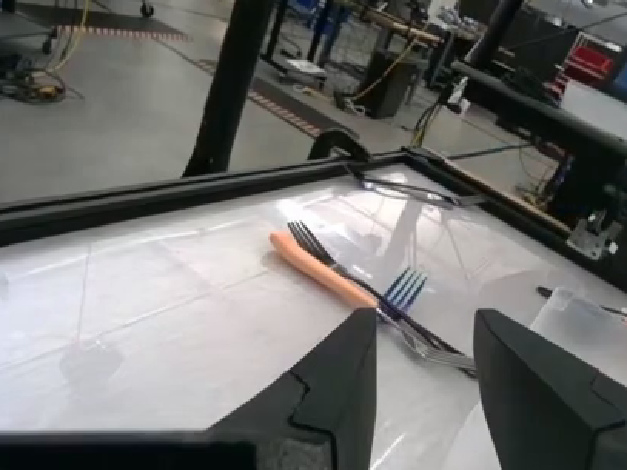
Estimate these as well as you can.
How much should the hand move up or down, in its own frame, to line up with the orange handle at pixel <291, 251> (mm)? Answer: Down 93 mm
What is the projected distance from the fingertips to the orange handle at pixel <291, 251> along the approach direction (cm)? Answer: 29.0 cm
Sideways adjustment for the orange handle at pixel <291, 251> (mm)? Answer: Left 87 mm
